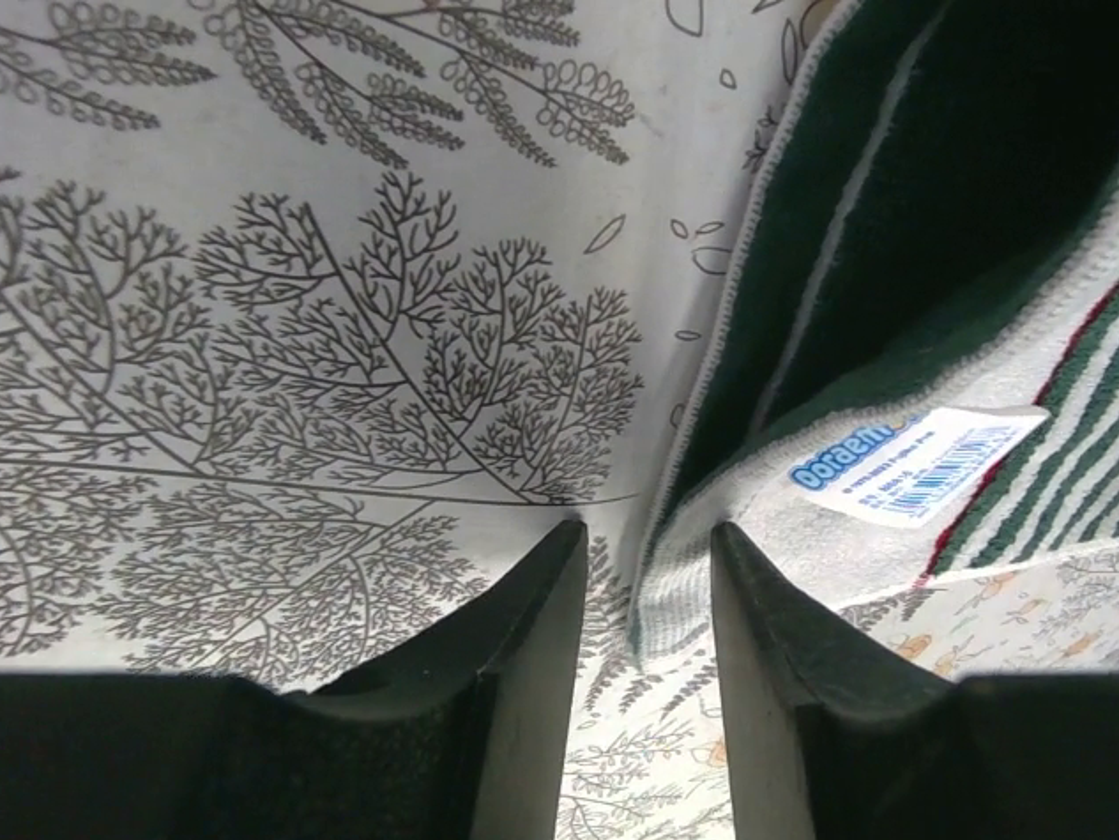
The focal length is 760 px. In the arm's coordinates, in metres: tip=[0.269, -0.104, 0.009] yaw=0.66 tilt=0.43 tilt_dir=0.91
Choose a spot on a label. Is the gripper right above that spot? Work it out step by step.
Label: at (891, 473)
Spot straight below the gripper: (644, 529)
Error right in the picture ≈ 0.040 m
Error up in the picture ≈ 0.019 m
Picture right, in the arm's axes = (cos(yaw), sin(yaw)) = (cos(0.66), sin(0.66)) = (0.790, 0.613)
Picture up, in the arm's axes = (-sin(yaw), cos(yaw)) = (-0.613, 0.790)
Move = error right × picture right + error up × picture up = 0.040 × (0.790, 0.613) + 0.019 × (-0.613, 0.790) = (0.020, 0.040) m
Target = tip + move = (0.269, -0.104) + (0.020, 0.040) = (0.289, -0.064) m
Length of the move = √(0.020² + 0.040²) = 0.045 m
Lined up (within 0.02 m)? 0.045 ≥ 0.02, so no
